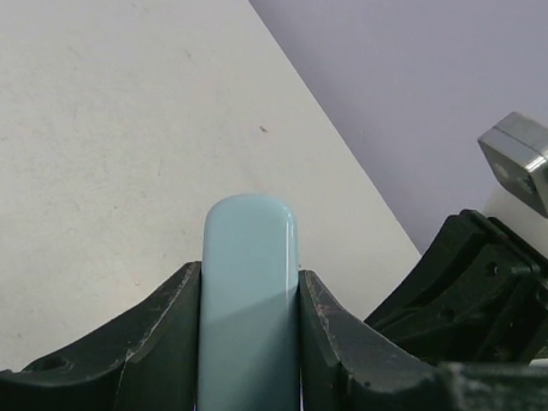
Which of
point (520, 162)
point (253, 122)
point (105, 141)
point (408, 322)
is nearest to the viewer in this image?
point (520, 162)

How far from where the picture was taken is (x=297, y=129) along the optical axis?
71.1cm

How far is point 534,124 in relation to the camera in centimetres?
22.3

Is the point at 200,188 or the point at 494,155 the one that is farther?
the point at 200,188

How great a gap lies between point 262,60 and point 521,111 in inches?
15.29

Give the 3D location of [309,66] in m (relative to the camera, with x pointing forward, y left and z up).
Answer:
(0.835, -0.061, 0.244)

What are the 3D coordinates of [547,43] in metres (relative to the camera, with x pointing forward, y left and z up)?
(0.632, -0.364, 0.215)

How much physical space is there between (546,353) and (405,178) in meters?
0.550

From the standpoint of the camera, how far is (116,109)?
19.52 inches

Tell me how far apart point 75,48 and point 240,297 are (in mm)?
471

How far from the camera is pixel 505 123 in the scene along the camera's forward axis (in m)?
0.233

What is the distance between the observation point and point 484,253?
236 millimetres

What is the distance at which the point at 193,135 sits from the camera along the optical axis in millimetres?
555

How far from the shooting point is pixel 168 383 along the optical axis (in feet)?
0.315

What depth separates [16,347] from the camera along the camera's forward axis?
1.046 feet

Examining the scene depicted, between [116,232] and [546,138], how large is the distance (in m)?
0.340

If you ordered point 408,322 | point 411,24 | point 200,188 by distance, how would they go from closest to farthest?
point 408,322
point 200,188
point 411,24

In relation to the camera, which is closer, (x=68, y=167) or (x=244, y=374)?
(x=244, y=374)

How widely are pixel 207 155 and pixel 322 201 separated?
7.29 inches

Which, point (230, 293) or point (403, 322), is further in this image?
point (403, 322)

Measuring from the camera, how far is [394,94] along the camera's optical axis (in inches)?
30.03

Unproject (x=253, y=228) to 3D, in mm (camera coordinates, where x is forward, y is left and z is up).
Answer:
(133, 6, -6)

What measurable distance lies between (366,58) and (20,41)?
0.515 meters
